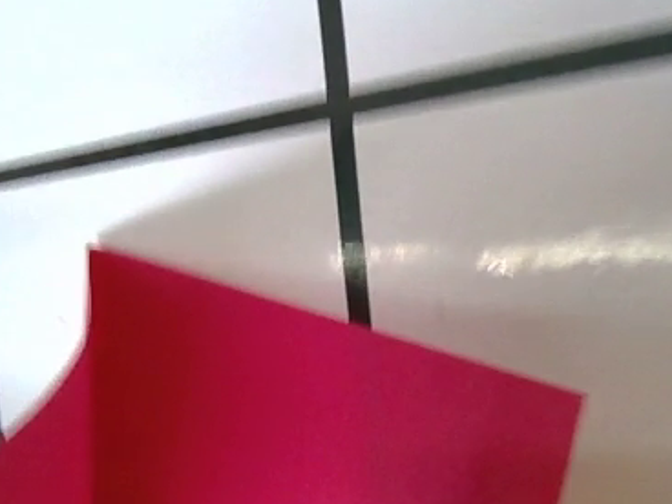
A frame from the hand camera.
The scene depth at pixel x=473, y=168 is 0.10 m.
The camera is separated from pixel x=324, y=15 by 0.11 m.
Out of pixel x=517, y=360 and pixel x=241, y=185, closest to the camera is pixel x=517, y=360.
